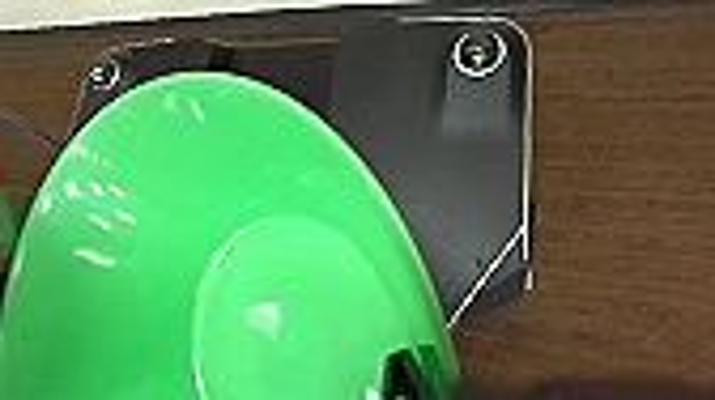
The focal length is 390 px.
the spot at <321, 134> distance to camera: 5.0 in
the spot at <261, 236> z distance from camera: 6.9 in
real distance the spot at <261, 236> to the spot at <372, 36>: 14.7 in
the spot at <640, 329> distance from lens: 21.5 in
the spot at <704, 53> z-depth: 21.6 in
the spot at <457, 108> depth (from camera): 16.8 in
